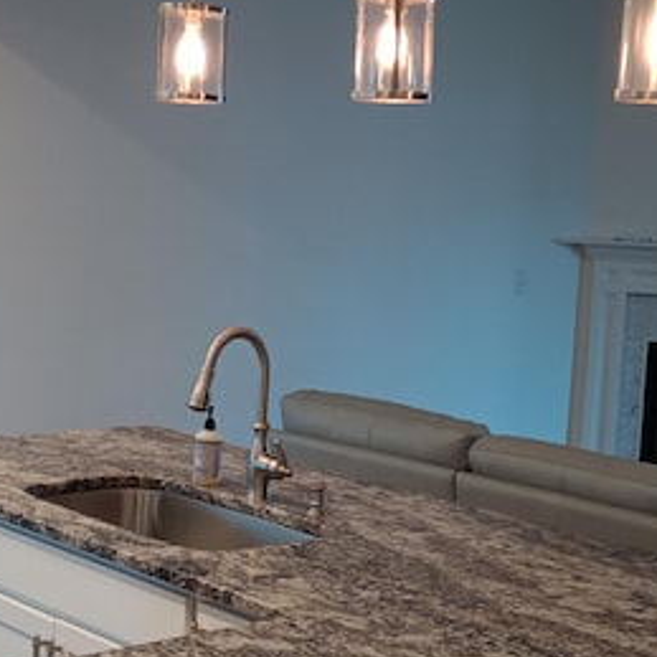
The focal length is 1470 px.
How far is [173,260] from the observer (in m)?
5.99

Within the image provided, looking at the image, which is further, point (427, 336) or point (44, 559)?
point (427, 336)

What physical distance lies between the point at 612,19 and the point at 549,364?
70.4 inches

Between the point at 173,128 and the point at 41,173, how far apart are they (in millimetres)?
654

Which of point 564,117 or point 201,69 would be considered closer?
point 201,69

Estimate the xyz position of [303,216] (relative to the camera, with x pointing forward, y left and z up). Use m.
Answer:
(6.47, 0.11, 0.49)

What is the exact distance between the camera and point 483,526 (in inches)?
118

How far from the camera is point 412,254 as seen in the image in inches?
273

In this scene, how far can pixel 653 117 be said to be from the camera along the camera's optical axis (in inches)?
300

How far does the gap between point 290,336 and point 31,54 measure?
1.75 metres

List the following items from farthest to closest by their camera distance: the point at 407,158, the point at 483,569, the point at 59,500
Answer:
1. the point at 407,158
2. the point at 59,500
3. the point at 483,569

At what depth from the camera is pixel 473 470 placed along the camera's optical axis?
4130 mm

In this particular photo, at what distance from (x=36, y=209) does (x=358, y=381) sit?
190 centimetres

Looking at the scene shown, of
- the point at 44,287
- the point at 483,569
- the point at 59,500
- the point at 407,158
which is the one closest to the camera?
the point at 483,569

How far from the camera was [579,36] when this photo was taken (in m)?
7.53

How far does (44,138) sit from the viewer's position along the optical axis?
18.1 feet

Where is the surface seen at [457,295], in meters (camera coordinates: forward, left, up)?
(7.15, -0.62, 0.16)

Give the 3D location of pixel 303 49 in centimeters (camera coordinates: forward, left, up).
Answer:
(636, 11, 120)

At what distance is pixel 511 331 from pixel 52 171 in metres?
2.80

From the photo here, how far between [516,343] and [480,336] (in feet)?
0.91

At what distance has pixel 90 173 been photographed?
5665 millimetres

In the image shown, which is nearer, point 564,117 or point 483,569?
point 483,569

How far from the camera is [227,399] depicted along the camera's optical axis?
20.3ft
